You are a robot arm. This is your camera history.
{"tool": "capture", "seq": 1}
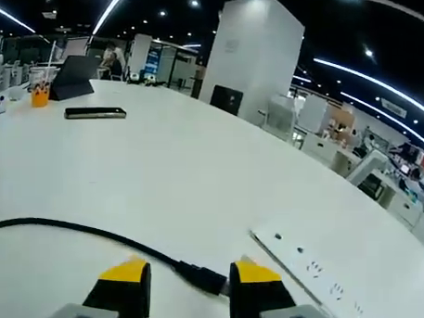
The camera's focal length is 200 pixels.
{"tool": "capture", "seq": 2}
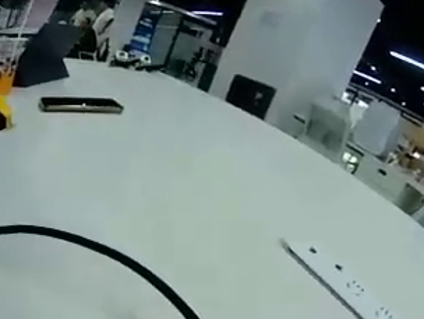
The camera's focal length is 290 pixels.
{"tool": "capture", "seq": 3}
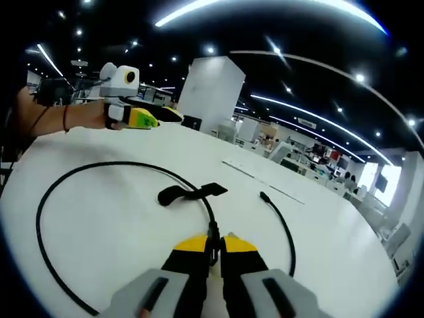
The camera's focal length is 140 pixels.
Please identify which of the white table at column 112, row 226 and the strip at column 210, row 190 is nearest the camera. the white table
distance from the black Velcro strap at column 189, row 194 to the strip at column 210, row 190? 5.7 centimetres
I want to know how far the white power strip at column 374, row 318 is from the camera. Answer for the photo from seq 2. 21.6 centimetres
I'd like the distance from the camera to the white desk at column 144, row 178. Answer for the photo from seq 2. 34.1 centimetres
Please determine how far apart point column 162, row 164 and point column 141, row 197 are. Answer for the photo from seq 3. 13.1 centimetres
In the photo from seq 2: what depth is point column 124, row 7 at 565.0 centimetres
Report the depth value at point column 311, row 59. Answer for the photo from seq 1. 400.9 centimetres
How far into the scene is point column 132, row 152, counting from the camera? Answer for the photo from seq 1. 31.1 centimetres
